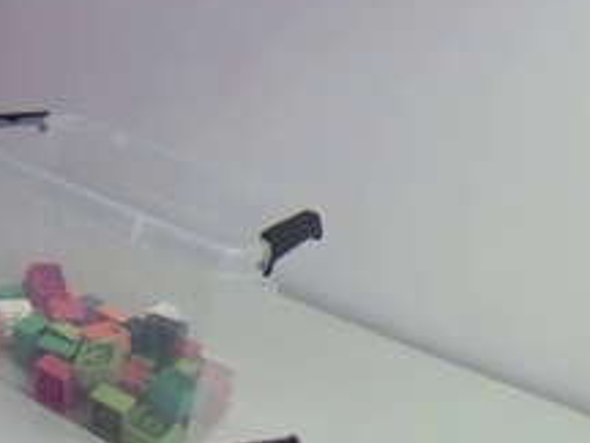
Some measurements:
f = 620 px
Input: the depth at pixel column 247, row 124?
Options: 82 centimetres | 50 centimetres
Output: 82 centimetres
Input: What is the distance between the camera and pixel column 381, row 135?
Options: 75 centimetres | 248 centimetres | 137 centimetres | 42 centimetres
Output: 75 centimetres
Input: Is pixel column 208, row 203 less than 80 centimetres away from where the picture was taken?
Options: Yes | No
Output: Yes
